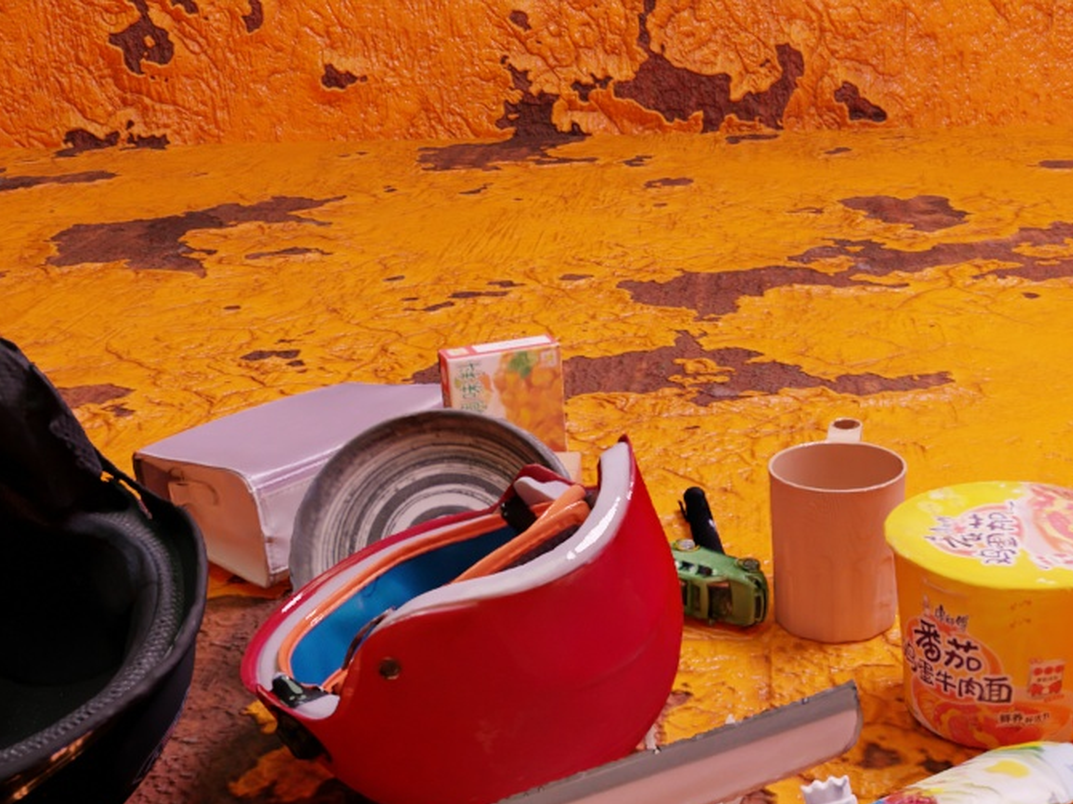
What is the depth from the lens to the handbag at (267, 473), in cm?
105.4
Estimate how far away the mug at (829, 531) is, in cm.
93.2
